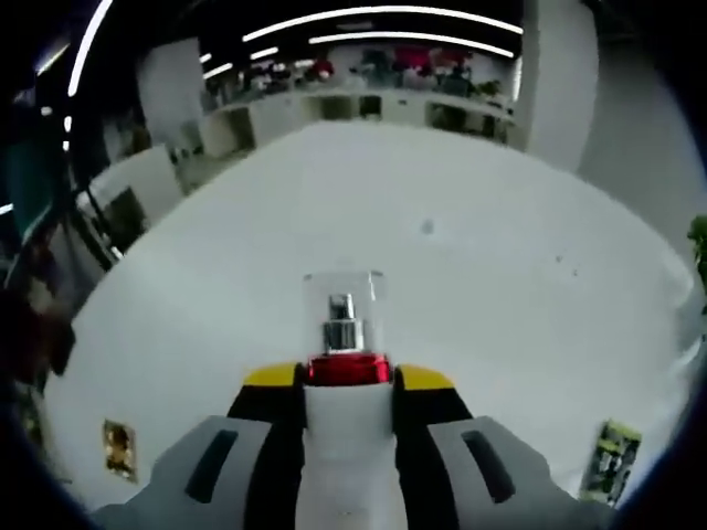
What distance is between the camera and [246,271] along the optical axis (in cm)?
24.4

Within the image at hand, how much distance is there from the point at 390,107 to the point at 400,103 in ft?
0.328

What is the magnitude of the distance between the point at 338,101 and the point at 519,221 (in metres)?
2.953

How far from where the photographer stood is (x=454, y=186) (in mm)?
363

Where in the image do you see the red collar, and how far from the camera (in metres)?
[347, 368], 0.097 metres

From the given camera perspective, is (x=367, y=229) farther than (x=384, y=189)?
No

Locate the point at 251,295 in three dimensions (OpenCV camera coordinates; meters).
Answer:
(-0.102, 0.031, 0.221)

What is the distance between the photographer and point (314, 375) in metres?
0.094

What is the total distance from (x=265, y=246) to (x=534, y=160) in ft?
2.649

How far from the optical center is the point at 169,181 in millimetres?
1352

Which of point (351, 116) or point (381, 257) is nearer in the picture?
point (381, 257)

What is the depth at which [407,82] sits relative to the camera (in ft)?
10.240

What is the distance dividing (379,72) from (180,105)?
3.622 meters

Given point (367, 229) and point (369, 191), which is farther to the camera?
point (369, 191)

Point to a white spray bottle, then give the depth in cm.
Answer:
[345, 442], 8.4 cm

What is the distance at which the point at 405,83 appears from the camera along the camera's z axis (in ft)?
10.280

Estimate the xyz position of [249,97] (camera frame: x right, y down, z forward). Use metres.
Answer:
(-1.808, -2.937, 3.053)

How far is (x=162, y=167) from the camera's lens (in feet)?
4.120

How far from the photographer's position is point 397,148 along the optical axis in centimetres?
49.9
